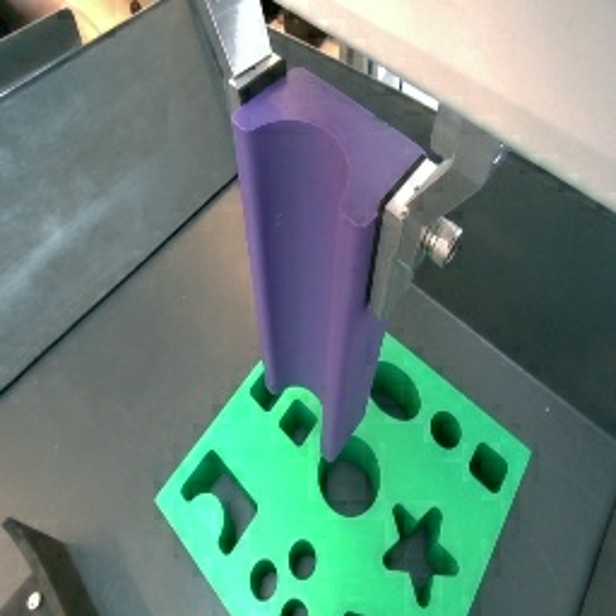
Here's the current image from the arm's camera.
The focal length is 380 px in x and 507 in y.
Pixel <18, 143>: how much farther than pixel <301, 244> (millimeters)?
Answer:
Estimated 293 millimeters.
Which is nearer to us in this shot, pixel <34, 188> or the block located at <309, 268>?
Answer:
That's the block located at <309, 268>.
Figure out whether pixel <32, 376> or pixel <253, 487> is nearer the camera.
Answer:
Pixel <253, 487>.
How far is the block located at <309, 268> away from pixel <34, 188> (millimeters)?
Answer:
roughly 449 millimeters
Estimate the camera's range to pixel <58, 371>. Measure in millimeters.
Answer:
Pixel <58, 371> sits about 443 millimeters away.
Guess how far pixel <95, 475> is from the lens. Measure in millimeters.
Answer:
Approximately 384 millimeters.
